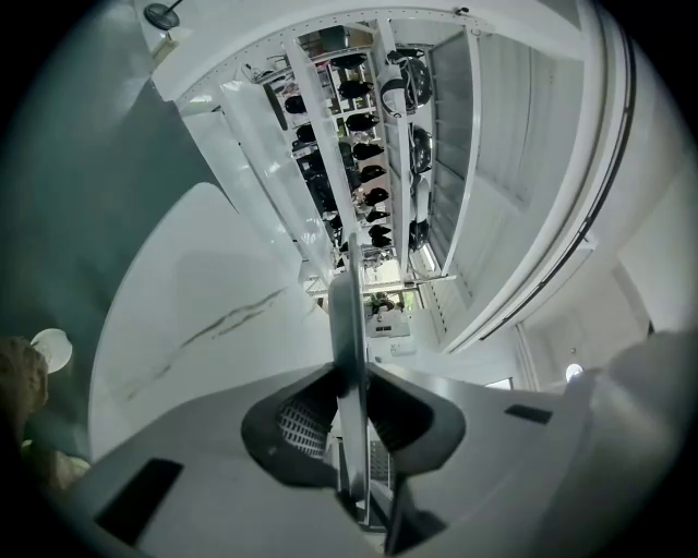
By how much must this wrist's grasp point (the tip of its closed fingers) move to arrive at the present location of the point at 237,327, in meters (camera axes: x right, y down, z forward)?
(-0.124, -0.006, 0.041)

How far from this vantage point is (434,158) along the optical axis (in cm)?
122.7

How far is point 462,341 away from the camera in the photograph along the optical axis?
3136 millimetres

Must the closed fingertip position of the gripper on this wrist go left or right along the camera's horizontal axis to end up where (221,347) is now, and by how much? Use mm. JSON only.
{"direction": "left", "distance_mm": 127}

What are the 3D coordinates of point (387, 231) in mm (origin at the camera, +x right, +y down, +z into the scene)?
(481, -612, 1904)

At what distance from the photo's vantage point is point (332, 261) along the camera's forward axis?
79.17 inches

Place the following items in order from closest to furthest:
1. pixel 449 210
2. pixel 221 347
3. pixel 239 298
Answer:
pixel 221 347
pixel 239 298
pixel 449 210

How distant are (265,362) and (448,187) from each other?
5.228 ft

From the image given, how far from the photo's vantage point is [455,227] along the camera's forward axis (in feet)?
3.771

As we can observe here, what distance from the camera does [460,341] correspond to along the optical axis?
3139 mm

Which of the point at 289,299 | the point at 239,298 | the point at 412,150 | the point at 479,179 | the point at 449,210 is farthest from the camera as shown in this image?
the point at 479,179

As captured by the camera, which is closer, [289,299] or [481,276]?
[289,299]

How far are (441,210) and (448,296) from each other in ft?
10.209

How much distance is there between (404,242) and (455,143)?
2.835ft

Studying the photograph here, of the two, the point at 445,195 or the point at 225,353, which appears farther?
the point at 445,195

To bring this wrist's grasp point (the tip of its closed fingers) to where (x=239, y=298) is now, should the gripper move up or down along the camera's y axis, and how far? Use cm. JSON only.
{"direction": "up", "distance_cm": 3.6}

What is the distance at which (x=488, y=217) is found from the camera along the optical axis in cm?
192.2

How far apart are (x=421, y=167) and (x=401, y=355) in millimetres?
4166

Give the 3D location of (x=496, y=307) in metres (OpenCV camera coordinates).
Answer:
(2.187, 0.377, 1.917)

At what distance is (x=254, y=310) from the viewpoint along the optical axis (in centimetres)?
18.2

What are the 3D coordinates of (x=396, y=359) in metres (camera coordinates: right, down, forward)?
(1.288, 2.039, 4.033)

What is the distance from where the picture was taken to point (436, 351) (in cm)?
390.5

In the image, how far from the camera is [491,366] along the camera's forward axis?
3252 millimetres

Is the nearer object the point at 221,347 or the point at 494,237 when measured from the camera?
the point at 221,347

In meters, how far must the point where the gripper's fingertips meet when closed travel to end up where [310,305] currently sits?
0.252

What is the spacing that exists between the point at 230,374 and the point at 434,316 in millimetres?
5170

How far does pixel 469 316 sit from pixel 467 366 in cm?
221.7
